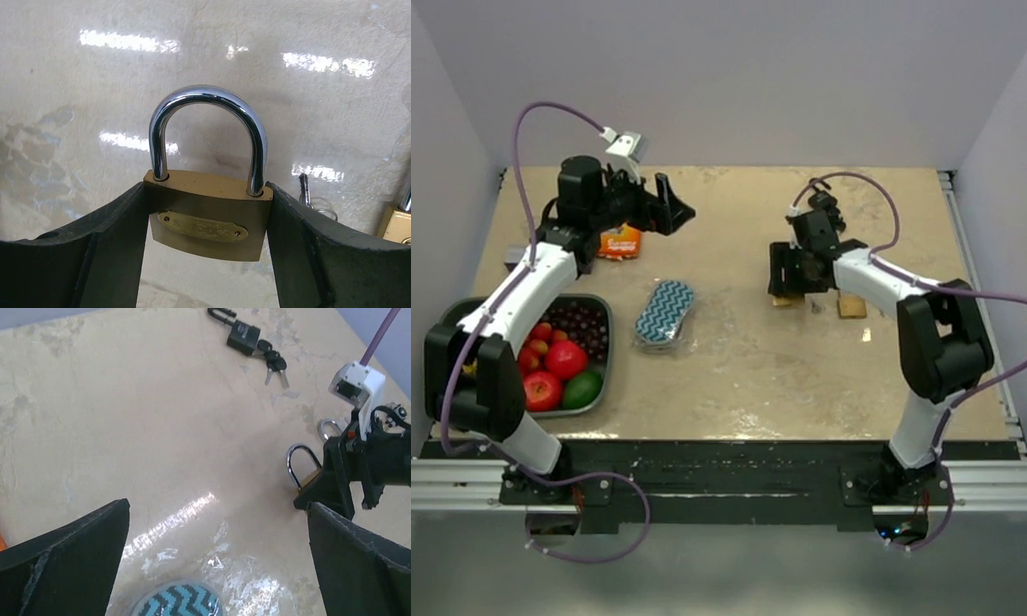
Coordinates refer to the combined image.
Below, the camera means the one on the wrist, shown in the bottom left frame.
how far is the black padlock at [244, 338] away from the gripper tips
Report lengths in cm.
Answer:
42.9cm
